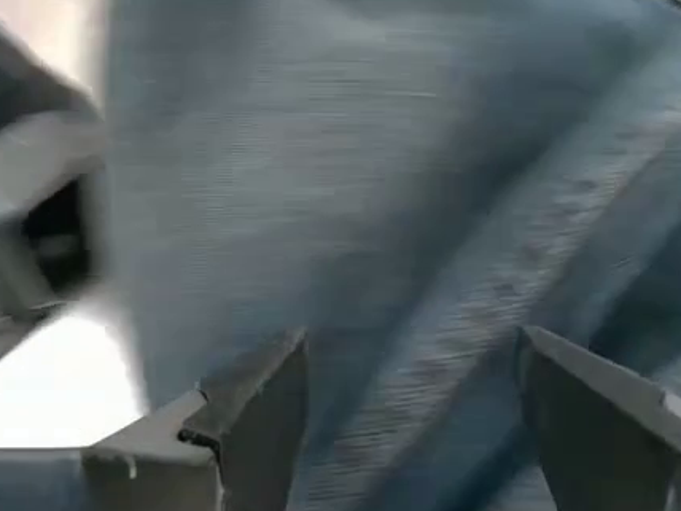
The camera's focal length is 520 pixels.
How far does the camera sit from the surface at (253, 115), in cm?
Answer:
14.5 centimetres
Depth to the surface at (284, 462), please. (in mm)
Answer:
86 millimetres
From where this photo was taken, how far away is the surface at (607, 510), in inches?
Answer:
2.8 inches
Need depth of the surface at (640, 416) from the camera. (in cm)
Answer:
6.5 centimetres
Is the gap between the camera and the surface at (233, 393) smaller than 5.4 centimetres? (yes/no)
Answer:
no
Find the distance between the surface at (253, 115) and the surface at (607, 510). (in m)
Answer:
0.122 metres
